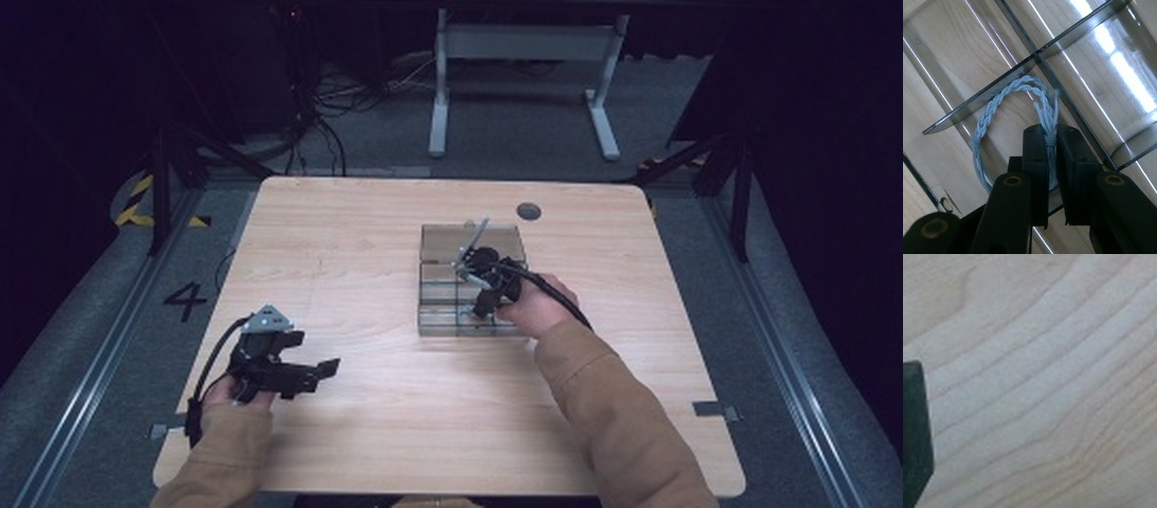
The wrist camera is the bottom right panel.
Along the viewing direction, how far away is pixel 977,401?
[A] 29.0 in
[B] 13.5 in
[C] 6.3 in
C
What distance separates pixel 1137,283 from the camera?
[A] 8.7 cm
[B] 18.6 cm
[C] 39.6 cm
B
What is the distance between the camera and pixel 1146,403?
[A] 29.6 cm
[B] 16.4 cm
B
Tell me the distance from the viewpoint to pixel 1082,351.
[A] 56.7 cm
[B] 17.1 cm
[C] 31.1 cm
B
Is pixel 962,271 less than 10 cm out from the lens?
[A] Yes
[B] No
B
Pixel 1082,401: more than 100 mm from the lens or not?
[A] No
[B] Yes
B
